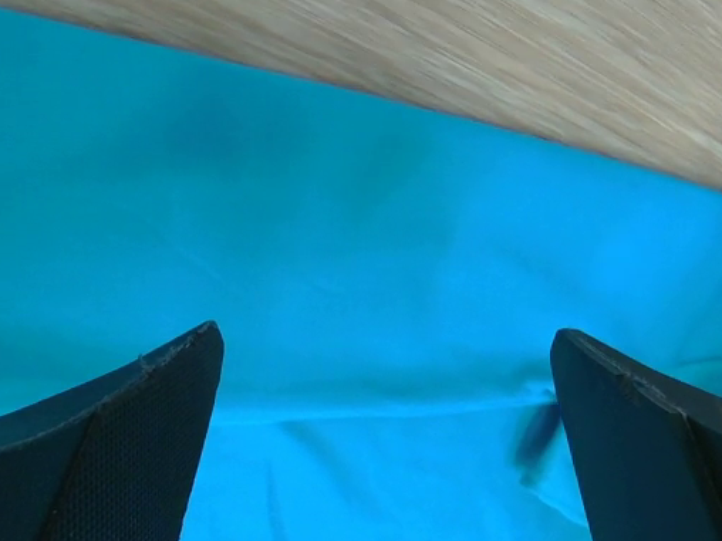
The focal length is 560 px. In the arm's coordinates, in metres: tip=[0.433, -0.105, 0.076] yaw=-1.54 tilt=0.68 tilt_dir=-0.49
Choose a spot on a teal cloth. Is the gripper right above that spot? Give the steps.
Teal cloth: pixel (391, 257)
Spot straight below the gripper: (331, 277)
Offset right in the image: about 0.022 m
Offset up in the image: about 0.005 m
Image right, in the arm's axes = (cos(yaw), sin(yaw)) = (cos(-1.54), sin(-1.54)) = (0.031, -1.000)
Image up, in the arm's axes = (-sin(yaw), cos(yaw)) = (1.000, 0.031)
Move = offset right * image right + offset up * image up = 0.022 * (0.031, -1.000) + 0.005 * (1.000, 0.031) = (0.006, -0.022) m
New position = tip + move = (0.433, -0.105) + (0.006, -0.022) = (0.439, -0.127) m
Distance to move = sqrt(0.006^2 + (-0.022)^2) = 0.023 m
Lined up (within 0.02 m)? 0.023 >= 0.02, so no
